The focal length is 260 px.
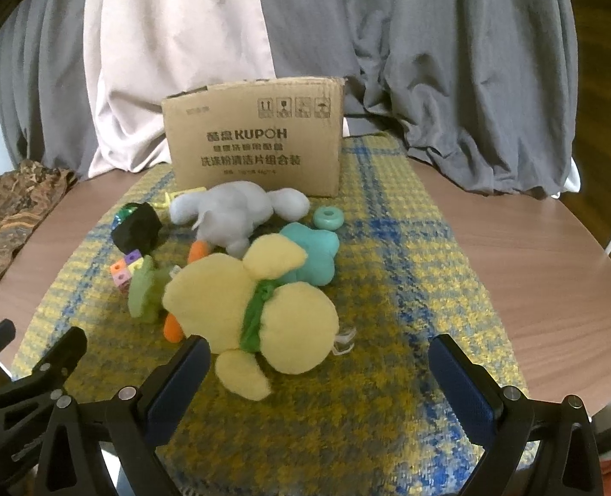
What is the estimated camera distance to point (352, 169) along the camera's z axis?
0.419 metres

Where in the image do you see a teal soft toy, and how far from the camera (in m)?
(315, 254), 0.225 m

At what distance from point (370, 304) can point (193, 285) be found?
0.137 m

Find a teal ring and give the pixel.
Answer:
[329, 217]

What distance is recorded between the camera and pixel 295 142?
0.961ft

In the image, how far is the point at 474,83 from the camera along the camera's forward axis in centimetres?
31.5

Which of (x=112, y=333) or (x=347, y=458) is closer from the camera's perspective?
(x=347, y=458)

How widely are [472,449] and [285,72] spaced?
663mm

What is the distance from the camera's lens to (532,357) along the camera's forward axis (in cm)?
15.6

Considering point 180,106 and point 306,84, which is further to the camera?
point 180,106

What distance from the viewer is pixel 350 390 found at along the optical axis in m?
0.155

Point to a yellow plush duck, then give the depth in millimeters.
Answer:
(263, 305), 157 millimeters

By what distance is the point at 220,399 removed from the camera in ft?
0.494

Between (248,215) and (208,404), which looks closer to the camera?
(208,404)

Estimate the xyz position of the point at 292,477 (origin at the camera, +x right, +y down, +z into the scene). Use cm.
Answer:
(-1.0, 13.3, 11.1)

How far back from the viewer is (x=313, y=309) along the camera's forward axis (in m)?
0.152

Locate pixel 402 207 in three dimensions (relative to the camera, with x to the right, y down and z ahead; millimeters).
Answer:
(126, -54, 327)

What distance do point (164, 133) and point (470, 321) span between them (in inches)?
24.62

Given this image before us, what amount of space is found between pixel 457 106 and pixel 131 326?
0.654 m

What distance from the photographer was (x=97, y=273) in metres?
0.244

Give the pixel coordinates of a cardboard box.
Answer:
[257,138]

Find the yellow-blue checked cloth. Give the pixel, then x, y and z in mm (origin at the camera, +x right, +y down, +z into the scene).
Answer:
[401, 292], at (83, 39, 218)

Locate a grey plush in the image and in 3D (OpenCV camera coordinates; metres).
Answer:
(233, 215), at (-0.066, -0.030, 0.237)
